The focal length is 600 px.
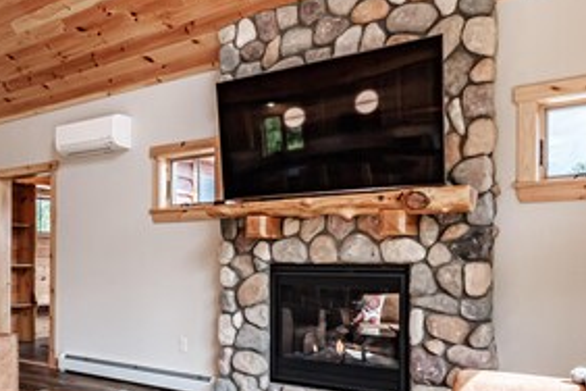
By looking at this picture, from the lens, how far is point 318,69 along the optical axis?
404 centimetres

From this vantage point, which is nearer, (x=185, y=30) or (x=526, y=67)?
(x=526, y=67)

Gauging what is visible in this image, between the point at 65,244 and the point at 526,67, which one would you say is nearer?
the point at 526,67

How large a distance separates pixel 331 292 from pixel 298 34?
5.69ft

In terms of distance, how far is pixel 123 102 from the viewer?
5159mm

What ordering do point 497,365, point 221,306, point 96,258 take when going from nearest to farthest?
point 497,365 < point 221,306 < point 96,258

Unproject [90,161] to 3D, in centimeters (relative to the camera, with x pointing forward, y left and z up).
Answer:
(532, 189, 32)

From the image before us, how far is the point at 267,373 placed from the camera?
4139 mm

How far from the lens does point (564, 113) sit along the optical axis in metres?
3.76

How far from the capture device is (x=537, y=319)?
3646mm

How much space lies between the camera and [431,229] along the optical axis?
380 cm

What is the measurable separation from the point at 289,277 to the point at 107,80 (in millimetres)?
2445

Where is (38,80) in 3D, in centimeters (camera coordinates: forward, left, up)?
(536, 240, 109)

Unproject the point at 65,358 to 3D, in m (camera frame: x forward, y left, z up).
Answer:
(5.22, 2.15, -1.55)

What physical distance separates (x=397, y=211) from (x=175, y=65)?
2.22 meters

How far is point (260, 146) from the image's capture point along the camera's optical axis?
14.0ft

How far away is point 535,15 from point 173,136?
2.54 meters

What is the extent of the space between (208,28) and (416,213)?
6.74ft

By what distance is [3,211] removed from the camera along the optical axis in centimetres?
600

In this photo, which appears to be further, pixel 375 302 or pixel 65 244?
pixel 65 244

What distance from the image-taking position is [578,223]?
360cm

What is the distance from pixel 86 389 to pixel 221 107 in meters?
2.48

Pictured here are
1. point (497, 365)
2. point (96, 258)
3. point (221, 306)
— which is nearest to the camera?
point (497, 365)
